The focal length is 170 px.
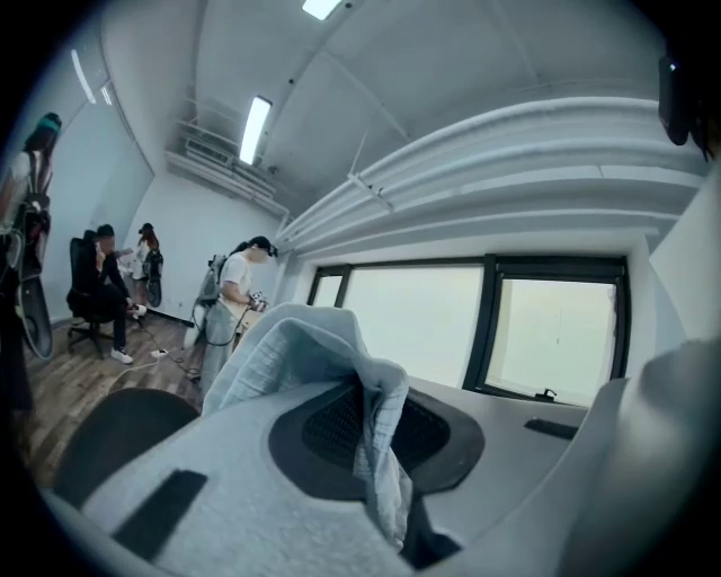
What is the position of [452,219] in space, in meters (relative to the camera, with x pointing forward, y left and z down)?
(1.034, -0.579, -0.471)

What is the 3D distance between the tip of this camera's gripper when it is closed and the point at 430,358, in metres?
1.264

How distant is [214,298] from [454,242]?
1.810 meters

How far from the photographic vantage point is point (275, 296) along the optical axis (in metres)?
3.017

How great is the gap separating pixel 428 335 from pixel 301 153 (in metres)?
3.020

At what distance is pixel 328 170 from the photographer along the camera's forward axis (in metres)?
2.434

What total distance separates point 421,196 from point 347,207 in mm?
657

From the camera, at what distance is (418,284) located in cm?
147.4

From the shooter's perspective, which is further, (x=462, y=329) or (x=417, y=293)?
(x=417, y=293)

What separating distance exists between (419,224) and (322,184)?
2.427 metres

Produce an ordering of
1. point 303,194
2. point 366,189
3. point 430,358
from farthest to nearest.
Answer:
point 303,194
point 430,358
point 366,189

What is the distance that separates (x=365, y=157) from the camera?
2.028 meters

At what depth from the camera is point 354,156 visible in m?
2.045

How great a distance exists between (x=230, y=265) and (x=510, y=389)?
2093 millimetres

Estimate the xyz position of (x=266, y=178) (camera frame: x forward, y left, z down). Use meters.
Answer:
(2.676, 1.922, -2.128)

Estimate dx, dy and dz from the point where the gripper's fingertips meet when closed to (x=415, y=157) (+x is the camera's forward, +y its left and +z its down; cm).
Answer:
(60.6, -23.7, -71.7)

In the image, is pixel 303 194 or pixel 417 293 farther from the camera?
pixel 303 194

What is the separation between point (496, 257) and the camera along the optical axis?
0.980 meters

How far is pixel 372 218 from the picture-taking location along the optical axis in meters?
1.425

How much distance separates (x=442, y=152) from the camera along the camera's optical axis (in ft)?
2.125

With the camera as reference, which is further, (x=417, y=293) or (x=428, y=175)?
(x=417, y=293)

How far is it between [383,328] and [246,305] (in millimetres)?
1226

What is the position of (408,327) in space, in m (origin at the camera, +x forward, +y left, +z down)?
(1.418, -0.360, 0.330)

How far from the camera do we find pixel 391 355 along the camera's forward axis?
144.9cm

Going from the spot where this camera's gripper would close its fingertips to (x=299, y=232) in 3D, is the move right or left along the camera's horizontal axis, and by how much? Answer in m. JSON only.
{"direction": "left", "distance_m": 0.991}

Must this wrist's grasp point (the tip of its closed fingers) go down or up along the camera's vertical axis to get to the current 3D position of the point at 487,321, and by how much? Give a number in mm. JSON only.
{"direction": "down", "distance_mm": 151}

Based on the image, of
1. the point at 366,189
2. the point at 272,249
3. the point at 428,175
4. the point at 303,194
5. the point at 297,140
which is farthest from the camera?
the point at 303,194
